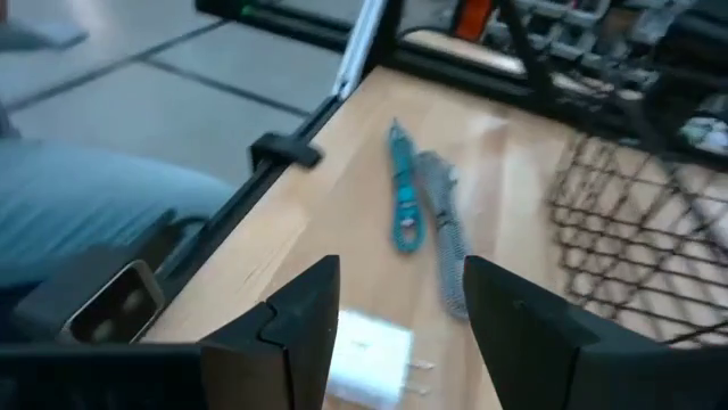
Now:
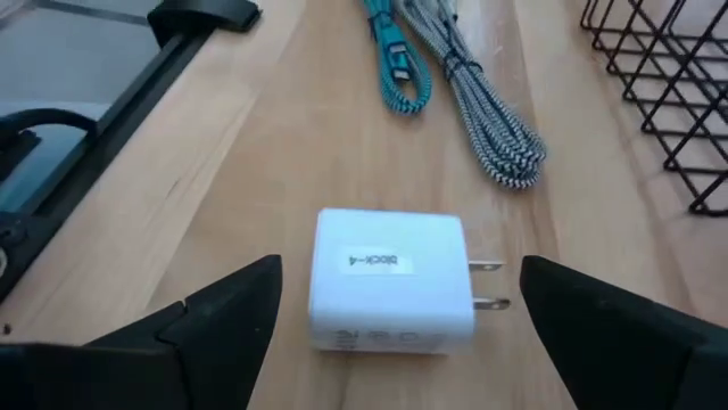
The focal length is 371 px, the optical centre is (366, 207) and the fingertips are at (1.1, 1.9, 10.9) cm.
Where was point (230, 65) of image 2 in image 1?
[296, 193]
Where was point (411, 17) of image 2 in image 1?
[423, 181]
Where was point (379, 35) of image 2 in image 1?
[397, 192]
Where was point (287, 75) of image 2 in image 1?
[331, 208]
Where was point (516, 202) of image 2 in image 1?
[461, 326]
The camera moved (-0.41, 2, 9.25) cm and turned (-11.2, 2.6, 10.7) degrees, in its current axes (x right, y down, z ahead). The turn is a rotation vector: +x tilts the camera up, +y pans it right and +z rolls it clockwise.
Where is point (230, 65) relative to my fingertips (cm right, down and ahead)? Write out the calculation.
In image 1: (296, 193)
Lens distortion: small
Without the rotation = (296, 193) rotated by (11.2, -2.6, -10.7) degrees = (268, 134)
Parallax in y = 134 - 65 = 69 px
Pixels from centre = 134 - 207 = -73 px
Depth = (focal length * move down - pixels from centre * move ahead) / parallax = (371 * 2 - (-73) * 9.25) / 69 = (742 - (-675.25)) / 69 = 1417.25 / 69 = 20.5 cm
Right of the camera = (x - centre x) * depth / focal length = (230 - 366) * 20.5 / 371 = -7.5 cm
Down from the camera = (y - centre y) * depth / focal length = (65 - 207) * 20.5 / 371 = -7.8 cm
Offset = (right, down, depth) - fingertips = (-7.5, -7.8, 20.5) - (1.1, 1.9, 10.9) = (-8.6, -9.7, 9.6) cm
Would closing now pinch that exact spot? no
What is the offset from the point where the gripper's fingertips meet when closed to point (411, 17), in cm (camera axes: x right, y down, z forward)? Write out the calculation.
In image 1: (423, 181)
Lens distortion: small
Without the rotation = (423, 181) rotated by (11.2, -2.6, -10.7) degrees = (395, 98)
Parallax in y = 98 - 17 = 81 px
Pixels from centre = 98 - 207 = -109 px
Depth = (focal length * move down - pixels from centre * move ahead) / parallax = (371 * 2 - (-109) * 9.25) / 81 = (742 - (-1008.25)) / 81 = 1750.25 / 81 = 21.6 cm
Right of the camera = (x - centre x) * depth / focal length = (411 - 366) * 21.6 / 371 = 2.6 cm
Down from the camera = (y - centre y) * depth / focal length = (17 - 207) * 21.6 / 371 = -11.1 cm
Offset = (right, down, depth) - fingertips = (2.6, -11.1, 21.6) - (1.1, 1.9, 10.9) = (1.5, -13.0, 10.7) cm
Would closing now pinch that exact spot? no
